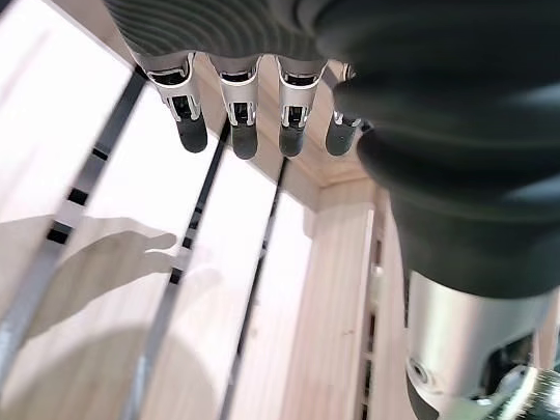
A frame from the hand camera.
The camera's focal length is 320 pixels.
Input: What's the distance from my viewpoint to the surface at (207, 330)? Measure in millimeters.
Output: Approximately 259 mm
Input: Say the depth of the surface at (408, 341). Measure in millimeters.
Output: Approximately 98 mm
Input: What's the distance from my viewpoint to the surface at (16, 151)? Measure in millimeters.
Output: Approximately 174 mm
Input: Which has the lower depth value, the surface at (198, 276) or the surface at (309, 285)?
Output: The surface at (198, 276)
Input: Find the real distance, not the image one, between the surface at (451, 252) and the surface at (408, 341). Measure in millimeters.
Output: Approximately 41 mm
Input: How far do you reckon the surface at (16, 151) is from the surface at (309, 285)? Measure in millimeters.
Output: Approximately 269 mm
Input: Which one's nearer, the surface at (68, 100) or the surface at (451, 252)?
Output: The surface at (451, 252)
